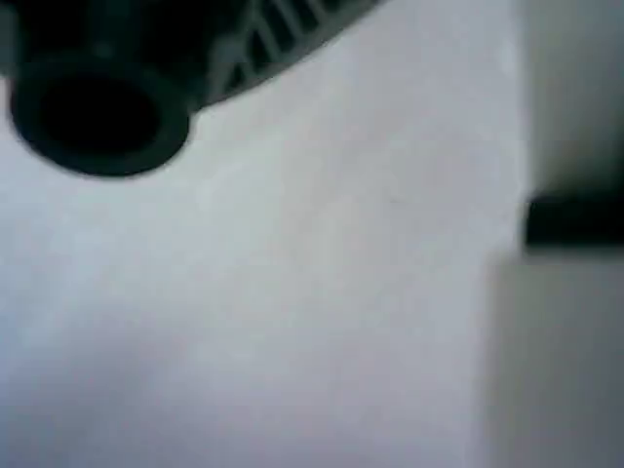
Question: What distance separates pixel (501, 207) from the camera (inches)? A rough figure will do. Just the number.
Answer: 7

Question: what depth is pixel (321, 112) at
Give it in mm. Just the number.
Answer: 167

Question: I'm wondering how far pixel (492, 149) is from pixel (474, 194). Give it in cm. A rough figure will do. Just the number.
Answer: 2

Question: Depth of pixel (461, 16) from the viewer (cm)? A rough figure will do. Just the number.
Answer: 15

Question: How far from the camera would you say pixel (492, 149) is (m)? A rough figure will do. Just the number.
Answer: 0.17

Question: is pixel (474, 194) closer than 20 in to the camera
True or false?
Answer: True

